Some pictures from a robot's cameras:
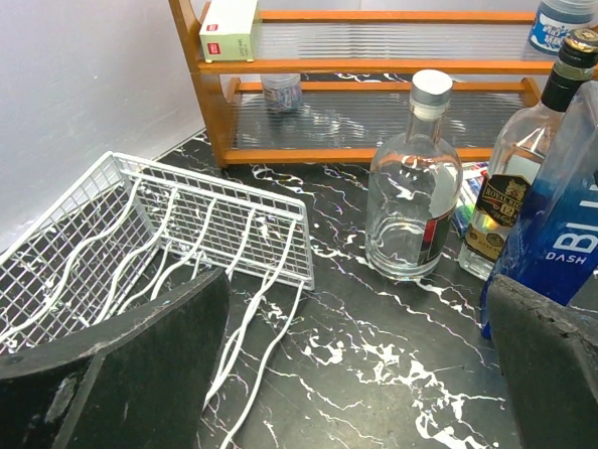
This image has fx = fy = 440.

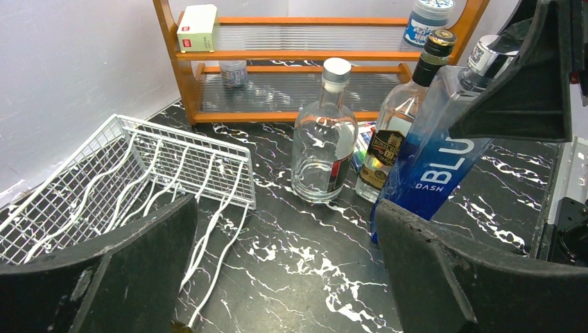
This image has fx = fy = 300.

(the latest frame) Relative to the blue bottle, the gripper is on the left.
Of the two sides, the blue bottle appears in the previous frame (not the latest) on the right.
